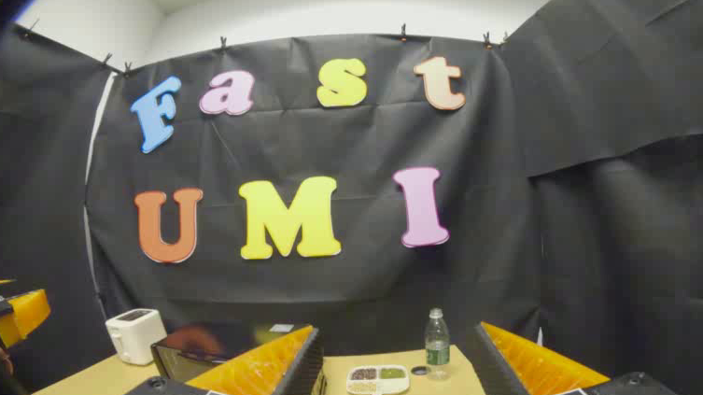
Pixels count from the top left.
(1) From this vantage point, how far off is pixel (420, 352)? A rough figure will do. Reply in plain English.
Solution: 77 centimetres.
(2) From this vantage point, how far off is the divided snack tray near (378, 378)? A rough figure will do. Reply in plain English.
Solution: 62 centimetres.
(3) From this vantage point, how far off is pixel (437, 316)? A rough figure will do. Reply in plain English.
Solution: 64 centimetres.
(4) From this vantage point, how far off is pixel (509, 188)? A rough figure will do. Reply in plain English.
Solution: 103 centimetres.
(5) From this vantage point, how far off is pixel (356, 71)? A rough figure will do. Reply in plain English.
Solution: 116 centimetres.
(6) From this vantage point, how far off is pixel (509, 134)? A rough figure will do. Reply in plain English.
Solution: 109 centimetres.
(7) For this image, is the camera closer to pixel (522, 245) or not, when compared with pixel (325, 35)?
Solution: yes
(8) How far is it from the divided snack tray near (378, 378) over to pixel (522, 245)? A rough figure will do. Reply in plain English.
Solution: roughly 75 centimetres
